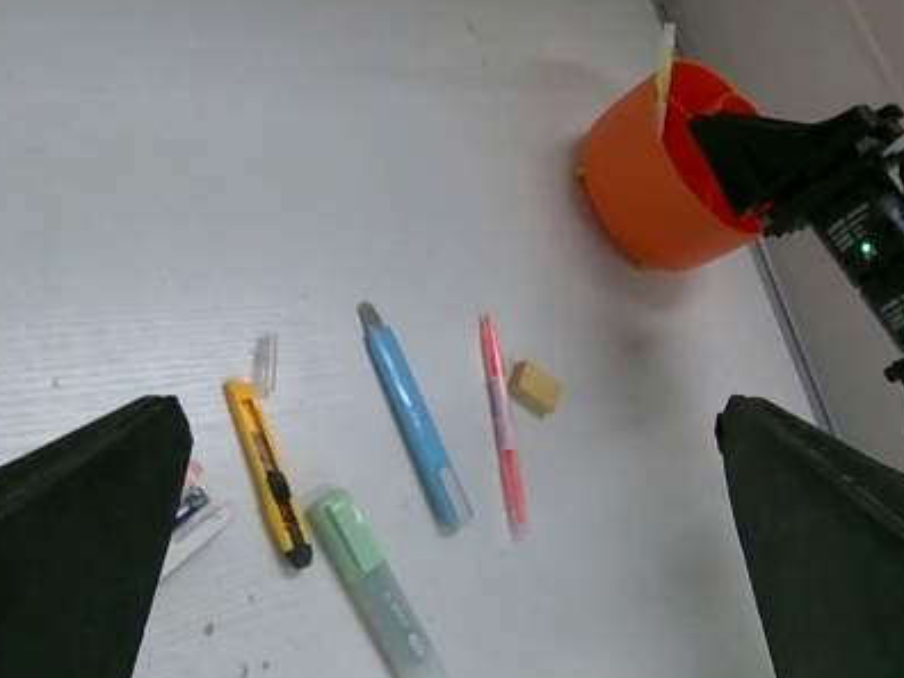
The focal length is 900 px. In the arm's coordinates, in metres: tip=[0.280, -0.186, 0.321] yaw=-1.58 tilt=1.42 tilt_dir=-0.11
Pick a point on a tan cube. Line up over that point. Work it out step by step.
Tan cube: pixel (535, 386)
Spot straight below the gripper: (39, 645)
Error right in the picture ≈ 0.260 m
Error up in the picture ≈ 0.181 m
Picture right, in the arm's axes = (cos(yaw), sin(yaw)) = (cos(-1.58), sin(-1.58)) = (-0.009, -1.000)
Picture up, in the arm's axes = (-sin(yaw), cos(yaw)) = (1.000, -0.009)
Move = error right × picture right + error up × picture up = 0.260 × (-0.009, -1.000) + 0.181 × (1.000, -0.009) = (0.179, -0.262) m
Target = tip + move = (0.280, -0.186) + (0.179, -0.262) = (0.459, -0.448) m
Distance to move = √(0.179² + (-0.262)²) = 0.317 m
Lined up to begin with (within 0.02 m)? 0.317 ≥ 0.02, so no
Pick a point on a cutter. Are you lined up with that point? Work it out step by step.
Cutter: pixel (268, 471)
Spot straight below the gripper: (39, 645)
Error right in the picture ≈ 0.088 m
Error up in the picture ≈ 0.092 m
Picture right, in the arm's axes = (cos(yaw), sin(yaw)) = (cos(-1.58), sin(-1.58)) = (-0.009, -1.000)
Picture up, in the arm's axes = (-sin(yaw), cos(yaw)) = (1.000, -0.009)
Move = error right × picture right + error up × picture up = 0.088 × (-0.009, -1.000) + 0.092 × (1.000, -0.009) = (0.091, -0.089) m
Target = tip + move = (0.280, -0.186) + (0.091, -0.089) = (0.371, -0.275) m
Distance to move = √(0.091² + (-0.089)²) = 0.127 m
Lined up (within 0.02 m)? 0.127 ≥ 0.02, so no
